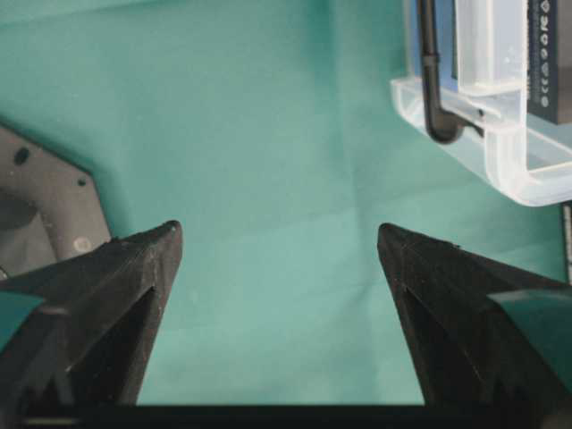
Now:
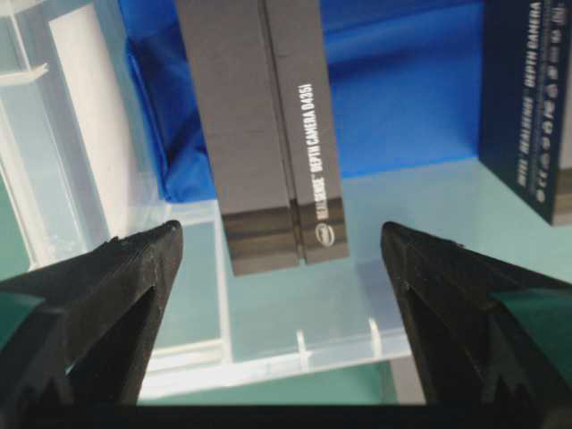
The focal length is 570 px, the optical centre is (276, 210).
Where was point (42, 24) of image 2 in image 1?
out of view
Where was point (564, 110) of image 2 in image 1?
out of view
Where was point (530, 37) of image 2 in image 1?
out of view
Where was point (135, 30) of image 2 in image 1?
out of view
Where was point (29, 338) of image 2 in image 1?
on the gripper
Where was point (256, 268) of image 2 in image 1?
[568, 118]
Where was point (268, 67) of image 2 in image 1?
out of view
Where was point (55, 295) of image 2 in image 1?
on the gripper
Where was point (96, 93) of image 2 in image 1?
out of view
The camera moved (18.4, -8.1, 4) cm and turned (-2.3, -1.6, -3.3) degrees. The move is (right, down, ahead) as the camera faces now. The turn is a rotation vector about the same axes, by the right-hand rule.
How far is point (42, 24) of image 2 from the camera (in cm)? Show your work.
Same point in image 1: out of view, so can't triangulate
Depth by eye ≈ 18.9 cm
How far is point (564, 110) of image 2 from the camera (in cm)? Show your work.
Same point in image 1: out of view, so can't triangulate
Depth by eye ≈ 25.4 cm
